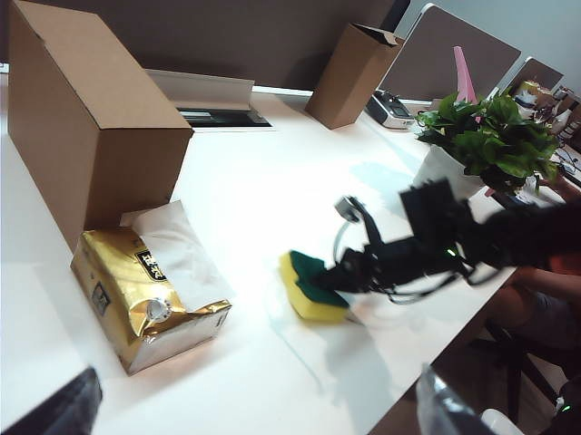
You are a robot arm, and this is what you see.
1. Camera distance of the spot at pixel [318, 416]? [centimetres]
43.6 cm
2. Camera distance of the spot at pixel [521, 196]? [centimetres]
141.9 cm
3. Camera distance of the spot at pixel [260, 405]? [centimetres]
41.7 cm
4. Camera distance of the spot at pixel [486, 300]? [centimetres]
78.4 cm
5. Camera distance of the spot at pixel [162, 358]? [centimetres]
39.9 cm
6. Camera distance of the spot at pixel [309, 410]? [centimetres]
43.7 cm
